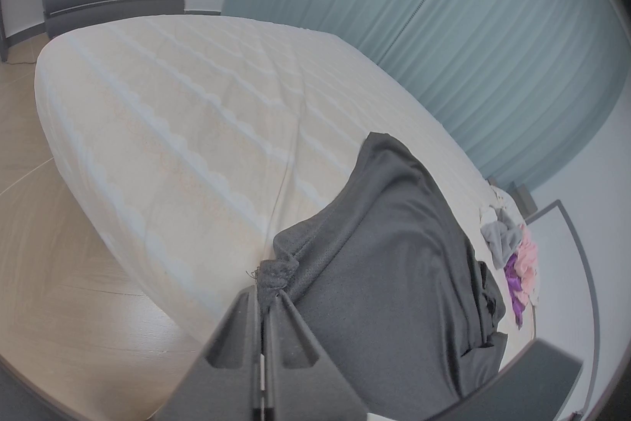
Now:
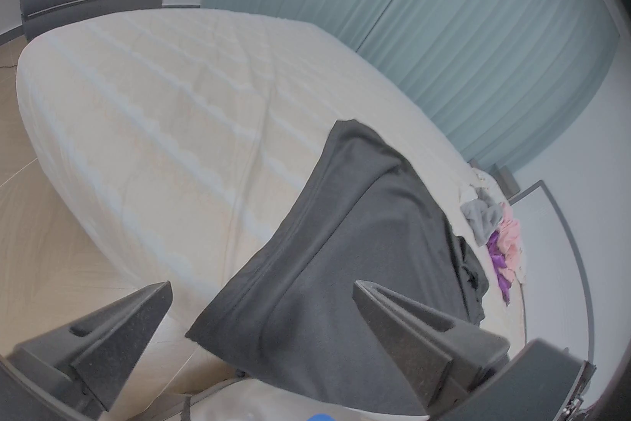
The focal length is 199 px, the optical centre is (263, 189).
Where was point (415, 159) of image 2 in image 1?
[439, 180]
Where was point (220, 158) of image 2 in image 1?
[251, 181]
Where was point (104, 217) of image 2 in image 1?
[125, 238]
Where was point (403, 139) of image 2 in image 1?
[427, 159]
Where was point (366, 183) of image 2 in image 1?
[396, 209]
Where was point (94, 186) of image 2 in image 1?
[115, 205]
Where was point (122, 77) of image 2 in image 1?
[146, 86]
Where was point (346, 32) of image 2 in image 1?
[368, 43]
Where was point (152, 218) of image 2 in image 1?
[179, 246]
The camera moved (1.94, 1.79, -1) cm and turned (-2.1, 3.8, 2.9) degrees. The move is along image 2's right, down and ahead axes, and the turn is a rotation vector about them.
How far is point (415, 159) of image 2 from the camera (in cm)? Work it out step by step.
In image 1: (439, 180)
Lens distortion: too large to triangulate
Depth by eye ≈ 43.5 cm
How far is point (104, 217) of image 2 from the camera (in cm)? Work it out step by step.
In image 1: (125, 238)
Lens distortion: too large to triangulate
Depth by eye ≈ 15.6 cm
